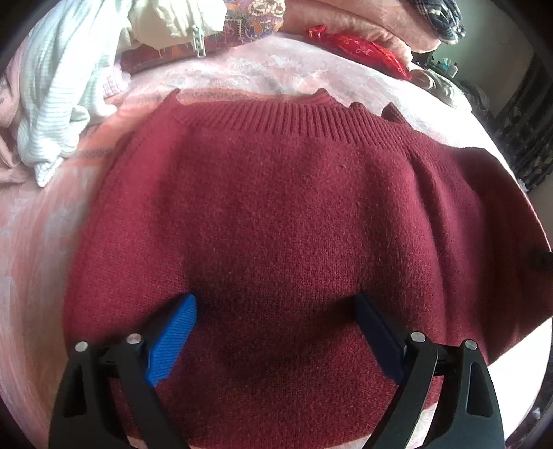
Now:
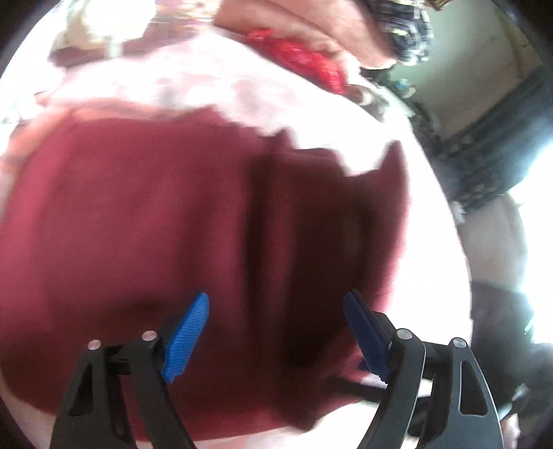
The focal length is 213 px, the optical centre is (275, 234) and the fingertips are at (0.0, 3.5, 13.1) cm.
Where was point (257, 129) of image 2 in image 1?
[367, 110]
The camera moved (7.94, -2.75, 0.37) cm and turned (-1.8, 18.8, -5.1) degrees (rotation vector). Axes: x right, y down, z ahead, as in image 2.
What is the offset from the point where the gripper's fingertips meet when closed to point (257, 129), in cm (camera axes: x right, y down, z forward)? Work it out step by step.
In image 1: (367, 110)
Lens distortion: too large to triangulate
Depth by eye ≈ 24.9 cm
Right of the camera ≈ -2.4 cm
Down from the camera ≈ -13.6 cm
Offset = (right, down, depth) - fingertips = (-2.4, -13.6, 24.9) - (0.0, 3.5, 13.1) = (-2.4, -17.1, 11.8) cm
Is that point where the fingertips would close? no
